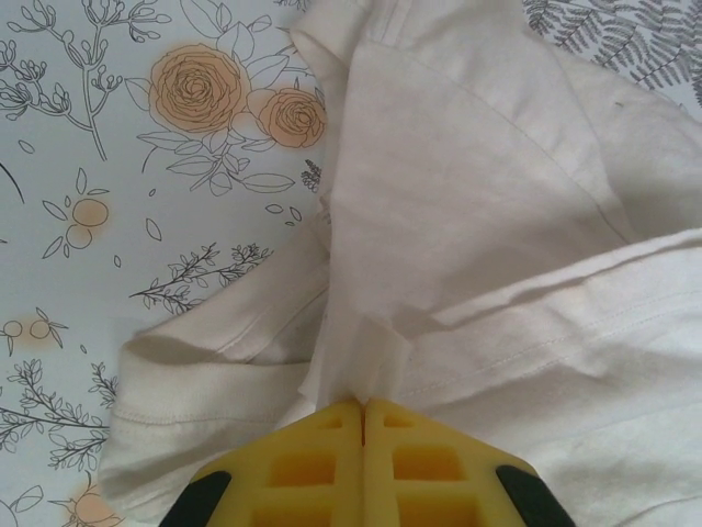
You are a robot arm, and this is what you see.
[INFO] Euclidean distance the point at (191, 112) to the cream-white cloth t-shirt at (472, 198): 120 millimetres
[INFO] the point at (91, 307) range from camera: 159 millimetres
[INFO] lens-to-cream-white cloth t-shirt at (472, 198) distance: 174 millimetres
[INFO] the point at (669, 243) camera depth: 166 millimetres
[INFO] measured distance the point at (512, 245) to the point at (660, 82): 124 millimetres
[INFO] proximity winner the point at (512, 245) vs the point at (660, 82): the point at (512, 245)
